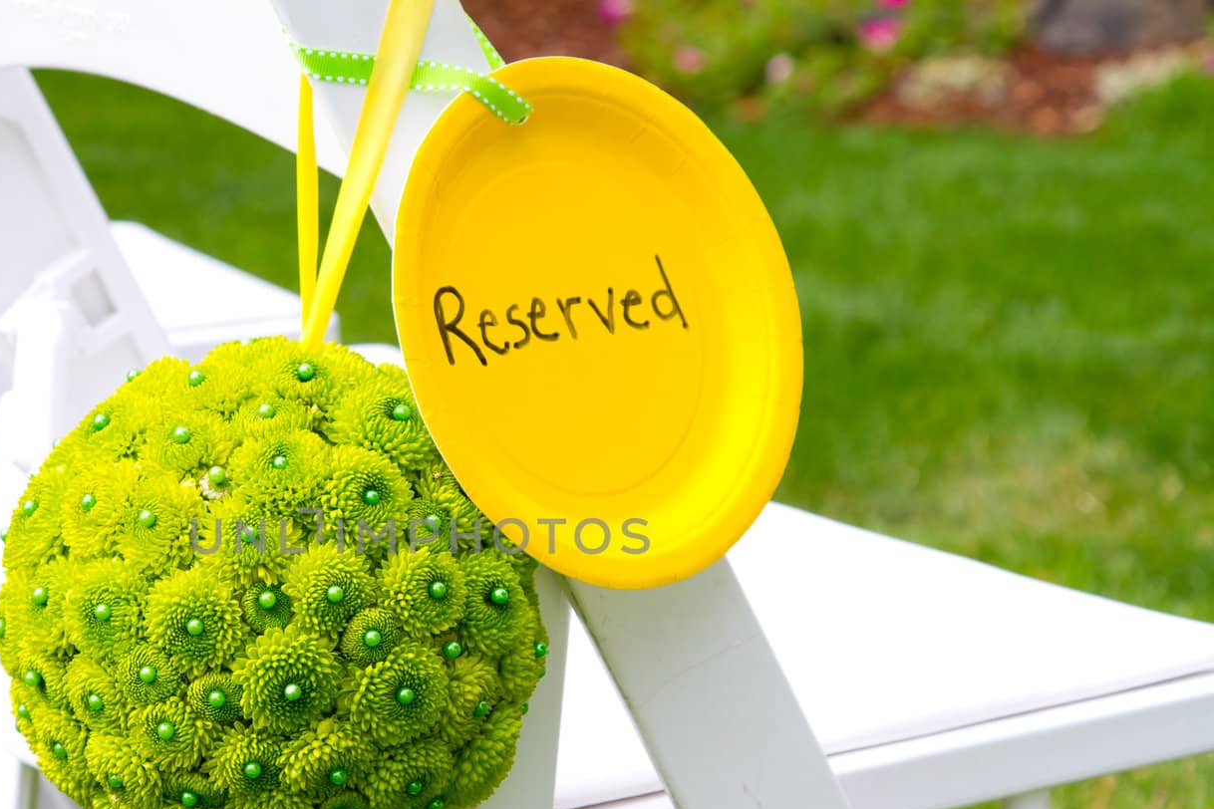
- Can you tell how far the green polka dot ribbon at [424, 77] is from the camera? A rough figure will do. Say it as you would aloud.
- eighty-seven centimetres
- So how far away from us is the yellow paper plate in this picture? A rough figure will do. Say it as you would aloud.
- eighty-nine centimetres
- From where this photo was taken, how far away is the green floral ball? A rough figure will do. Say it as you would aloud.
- eighty-four centimetres
